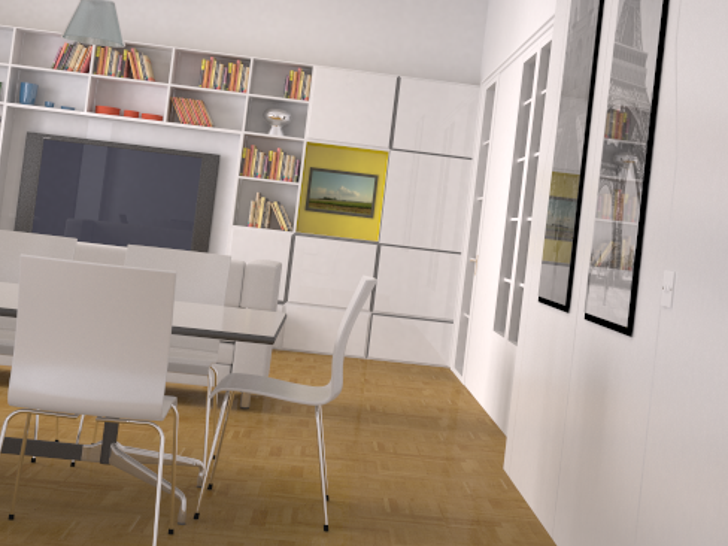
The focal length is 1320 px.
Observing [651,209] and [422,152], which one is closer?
[651,209]

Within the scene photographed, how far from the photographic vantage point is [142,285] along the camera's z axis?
4.15 m

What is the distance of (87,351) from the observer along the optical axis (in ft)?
13.8

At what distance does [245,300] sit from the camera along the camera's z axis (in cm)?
770

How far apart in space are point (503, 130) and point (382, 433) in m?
3.05

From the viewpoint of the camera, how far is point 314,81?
1147cm

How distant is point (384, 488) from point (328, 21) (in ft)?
22.1

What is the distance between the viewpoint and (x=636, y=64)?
451 cm

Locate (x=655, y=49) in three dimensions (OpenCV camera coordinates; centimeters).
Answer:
(95, -73, 424)

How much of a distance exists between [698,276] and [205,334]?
5.89 ft

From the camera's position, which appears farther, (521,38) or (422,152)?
(422,152)

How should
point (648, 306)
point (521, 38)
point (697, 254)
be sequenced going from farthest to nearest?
1. point (521, 38)
2. point (648, 306)
3. point (697, 254)

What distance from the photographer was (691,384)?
3.51m

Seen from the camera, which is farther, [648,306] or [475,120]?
[475,120]

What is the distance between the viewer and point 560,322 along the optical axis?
18.3 ft

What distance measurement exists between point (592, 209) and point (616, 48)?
0.64 m

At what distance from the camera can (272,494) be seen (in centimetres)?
554

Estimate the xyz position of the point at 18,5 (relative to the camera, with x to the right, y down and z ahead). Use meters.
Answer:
(-3.02, -2.36, 11.75)

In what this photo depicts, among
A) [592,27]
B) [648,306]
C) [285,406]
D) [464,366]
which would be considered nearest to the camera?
[648,306]

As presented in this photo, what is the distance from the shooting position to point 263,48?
11813 millimetres

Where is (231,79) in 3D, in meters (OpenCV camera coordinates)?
(-1.14, -1.68, 11.50)

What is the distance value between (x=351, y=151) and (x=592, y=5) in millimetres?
6380

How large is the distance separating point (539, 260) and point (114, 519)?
2.44 meters
